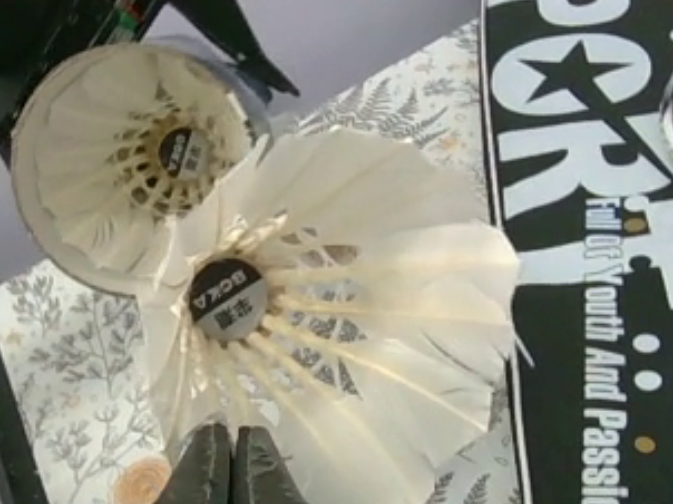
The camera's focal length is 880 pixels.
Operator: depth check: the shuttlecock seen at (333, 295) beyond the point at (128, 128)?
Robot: Nope
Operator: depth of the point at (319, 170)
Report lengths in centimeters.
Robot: 15.3 cm or so.
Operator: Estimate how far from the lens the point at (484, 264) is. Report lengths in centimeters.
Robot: Looks like 15.6 cm.
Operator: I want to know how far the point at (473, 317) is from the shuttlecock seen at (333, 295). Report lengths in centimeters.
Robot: My estimate is 2.5 cm.
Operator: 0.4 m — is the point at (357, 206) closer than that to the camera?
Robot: Yep
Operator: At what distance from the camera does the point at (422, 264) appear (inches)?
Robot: Close to 6.2 in.
